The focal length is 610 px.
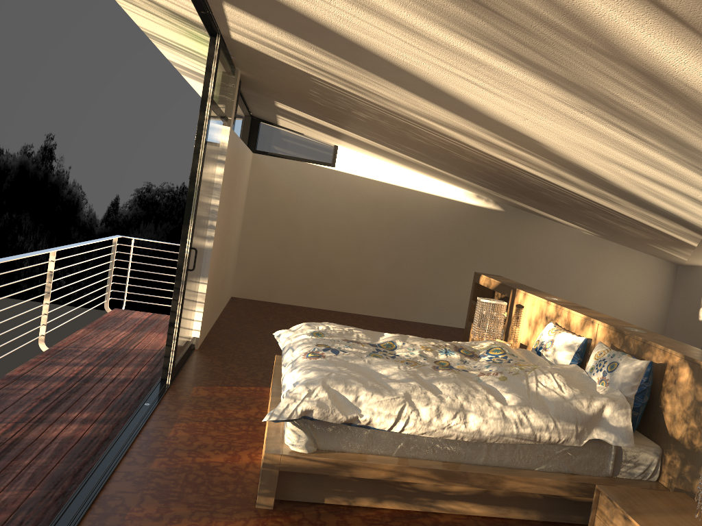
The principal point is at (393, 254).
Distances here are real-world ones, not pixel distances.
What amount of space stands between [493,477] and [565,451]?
17.1 inches

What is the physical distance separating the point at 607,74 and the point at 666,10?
691mm

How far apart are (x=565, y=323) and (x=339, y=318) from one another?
13.1ft

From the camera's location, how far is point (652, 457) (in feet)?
10.6

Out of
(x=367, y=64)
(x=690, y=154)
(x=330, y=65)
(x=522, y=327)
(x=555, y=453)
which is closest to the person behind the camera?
(x=555, y=453)

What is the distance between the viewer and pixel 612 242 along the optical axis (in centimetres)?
912

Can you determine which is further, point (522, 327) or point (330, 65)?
point (522, 327)

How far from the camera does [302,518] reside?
9.20 ft

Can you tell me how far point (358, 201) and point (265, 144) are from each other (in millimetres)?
1488

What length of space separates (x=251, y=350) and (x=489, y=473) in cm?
320

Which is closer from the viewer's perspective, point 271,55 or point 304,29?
point 304,29

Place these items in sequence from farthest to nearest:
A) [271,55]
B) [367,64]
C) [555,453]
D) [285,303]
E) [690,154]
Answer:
[285,303] → [271,55] → [367,64] → [690,154] → [555,453]

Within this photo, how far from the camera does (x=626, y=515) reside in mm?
2615

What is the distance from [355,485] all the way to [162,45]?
14.0 ft

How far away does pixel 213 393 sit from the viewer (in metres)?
4.29

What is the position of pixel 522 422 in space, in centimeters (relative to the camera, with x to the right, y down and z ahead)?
(65, 86, 309)

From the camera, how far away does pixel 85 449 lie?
310 cm

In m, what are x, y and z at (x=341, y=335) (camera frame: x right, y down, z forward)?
(-0.36, 0.56, 4.14)

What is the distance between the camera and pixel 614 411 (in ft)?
10.5

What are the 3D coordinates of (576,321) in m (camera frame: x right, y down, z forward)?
(1.34, 0.49, 4.43)

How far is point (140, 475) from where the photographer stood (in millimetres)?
2947

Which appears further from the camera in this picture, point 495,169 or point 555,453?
point 495,169

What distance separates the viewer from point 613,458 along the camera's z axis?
3187 millimetres
